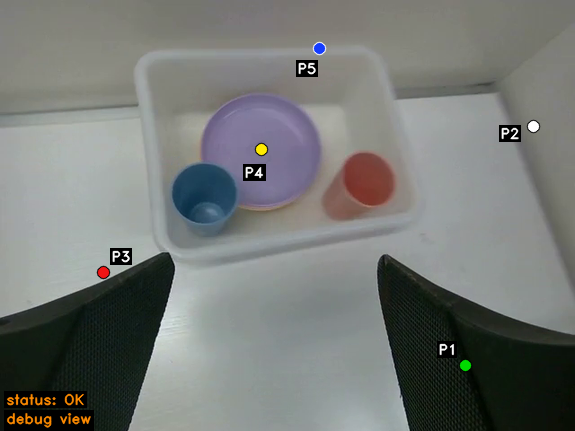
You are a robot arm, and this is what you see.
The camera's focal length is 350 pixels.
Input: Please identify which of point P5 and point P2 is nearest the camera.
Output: point P5
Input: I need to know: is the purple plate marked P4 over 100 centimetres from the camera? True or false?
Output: False
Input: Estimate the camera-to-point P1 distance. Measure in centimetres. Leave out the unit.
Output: 7.4
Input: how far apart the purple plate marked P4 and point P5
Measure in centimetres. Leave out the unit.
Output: 18.7
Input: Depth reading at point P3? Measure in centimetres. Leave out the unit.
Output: 52.7
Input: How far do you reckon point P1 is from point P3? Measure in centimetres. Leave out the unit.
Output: 55.4
